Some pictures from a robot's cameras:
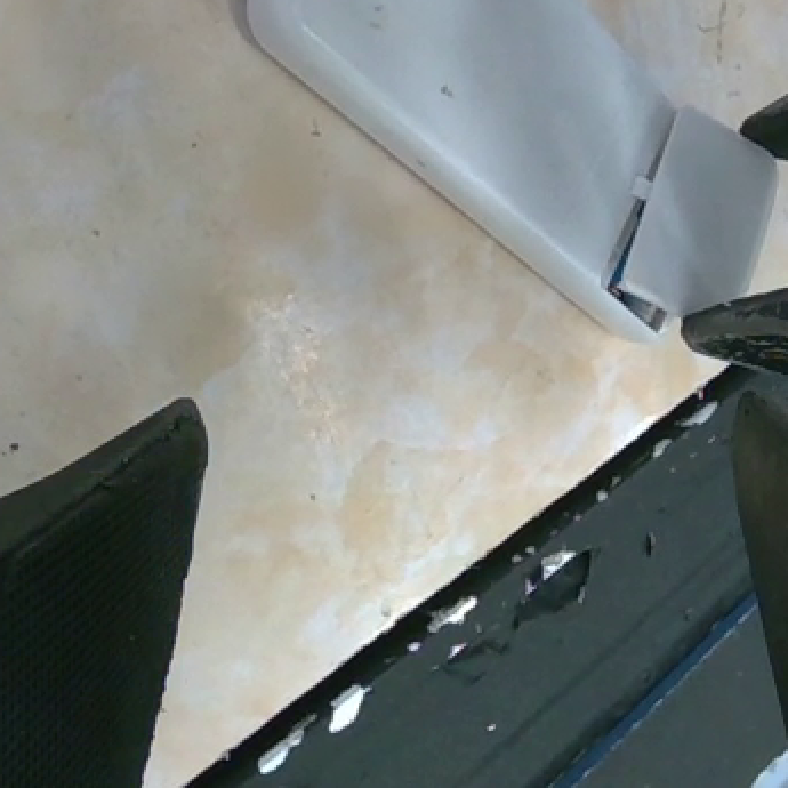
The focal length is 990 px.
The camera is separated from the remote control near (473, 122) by 8.2 inches.
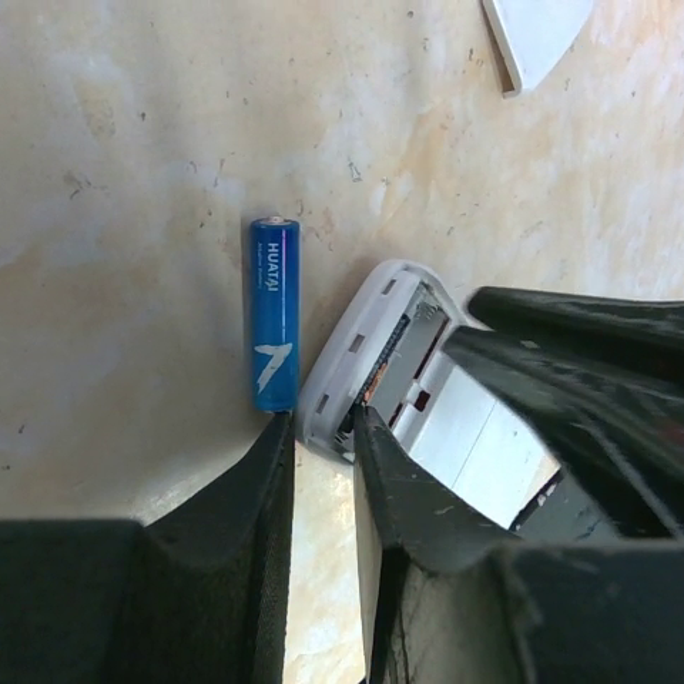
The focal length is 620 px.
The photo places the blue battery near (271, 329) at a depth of 5.2 inches.
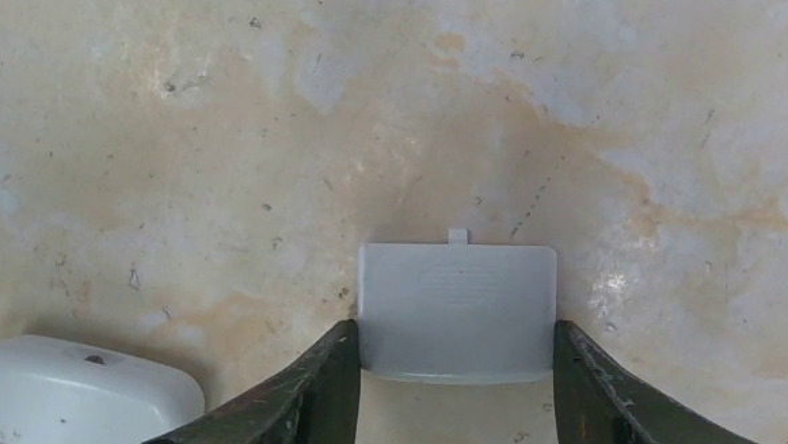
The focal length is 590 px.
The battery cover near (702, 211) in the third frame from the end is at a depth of 9.4 inches.
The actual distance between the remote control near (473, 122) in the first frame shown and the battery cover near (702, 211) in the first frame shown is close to 2.6 inches.
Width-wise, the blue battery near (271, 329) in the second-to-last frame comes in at 0.4 inches.
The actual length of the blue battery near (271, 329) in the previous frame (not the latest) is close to 1.7 inches.
